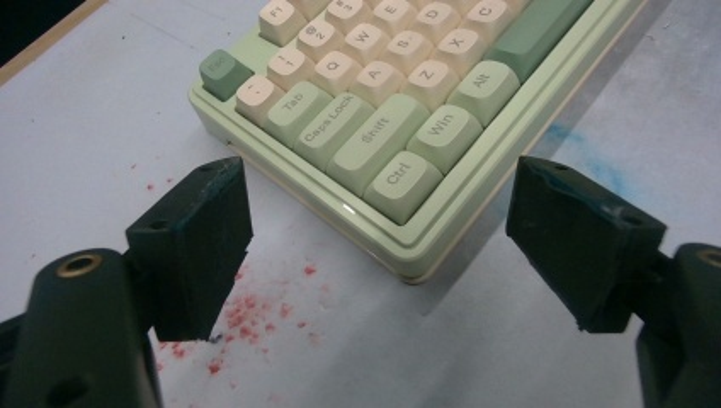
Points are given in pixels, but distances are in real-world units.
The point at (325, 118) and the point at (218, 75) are 0.058 metres apart.
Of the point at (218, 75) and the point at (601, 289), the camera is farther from the point at (218, 75).
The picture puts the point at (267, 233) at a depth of 0.160 metres.
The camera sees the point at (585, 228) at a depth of 0.077 metres.
